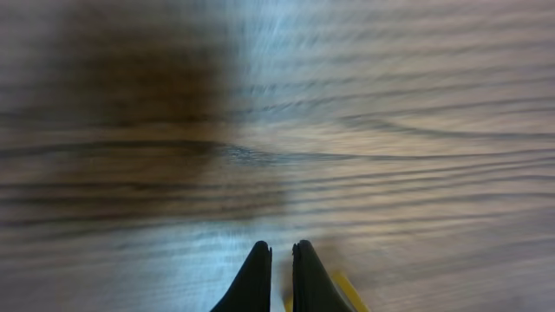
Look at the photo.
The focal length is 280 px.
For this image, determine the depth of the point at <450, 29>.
0.096 m
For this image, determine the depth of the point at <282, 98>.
0.089 m
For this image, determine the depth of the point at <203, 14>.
0.076 m
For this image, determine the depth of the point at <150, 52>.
0.075 m
